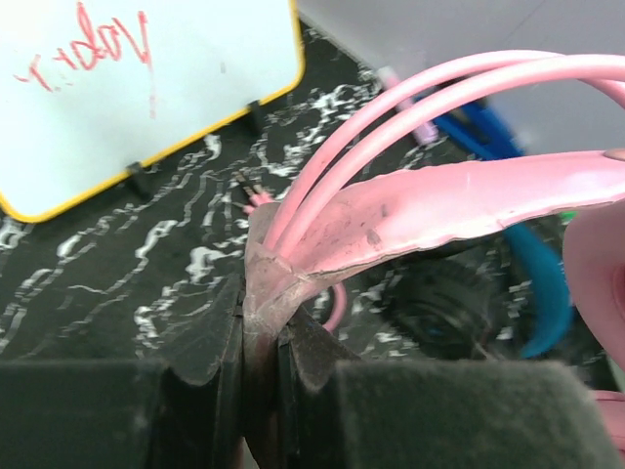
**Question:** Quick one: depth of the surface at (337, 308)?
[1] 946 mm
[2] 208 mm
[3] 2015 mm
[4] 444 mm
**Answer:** 4

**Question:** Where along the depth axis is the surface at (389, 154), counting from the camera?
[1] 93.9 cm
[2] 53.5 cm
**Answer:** 2

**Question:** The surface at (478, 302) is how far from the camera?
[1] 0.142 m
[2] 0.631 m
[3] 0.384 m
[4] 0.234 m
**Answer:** 3

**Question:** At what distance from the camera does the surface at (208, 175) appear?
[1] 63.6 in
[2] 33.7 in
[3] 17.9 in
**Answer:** 3

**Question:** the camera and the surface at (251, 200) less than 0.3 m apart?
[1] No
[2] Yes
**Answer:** 1

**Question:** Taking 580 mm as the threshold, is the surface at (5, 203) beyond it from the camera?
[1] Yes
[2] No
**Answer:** 2

